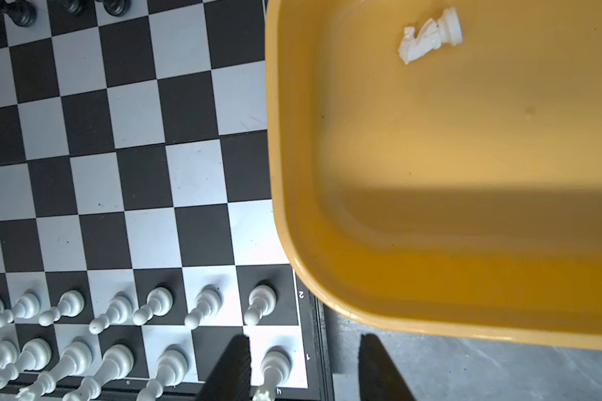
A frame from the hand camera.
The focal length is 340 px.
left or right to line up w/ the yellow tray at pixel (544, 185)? right
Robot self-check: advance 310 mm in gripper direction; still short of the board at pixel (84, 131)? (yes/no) no
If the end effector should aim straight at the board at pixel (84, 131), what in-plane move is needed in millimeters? 138 left, then 5 up
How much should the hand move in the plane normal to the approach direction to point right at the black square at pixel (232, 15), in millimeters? 37 left, then 69 up
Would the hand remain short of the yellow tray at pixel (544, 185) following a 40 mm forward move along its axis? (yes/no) yes
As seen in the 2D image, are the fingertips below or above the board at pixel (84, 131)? below
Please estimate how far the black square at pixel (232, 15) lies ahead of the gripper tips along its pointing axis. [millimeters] 143
